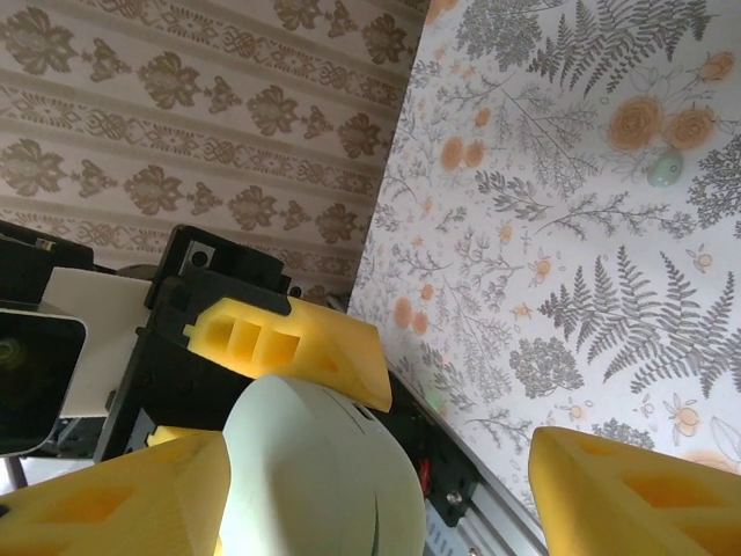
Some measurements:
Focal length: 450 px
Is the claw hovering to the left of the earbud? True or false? true
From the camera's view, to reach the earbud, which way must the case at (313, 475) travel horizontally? right
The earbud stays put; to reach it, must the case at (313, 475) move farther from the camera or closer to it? farther
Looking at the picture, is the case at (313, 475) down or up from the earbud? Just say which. down
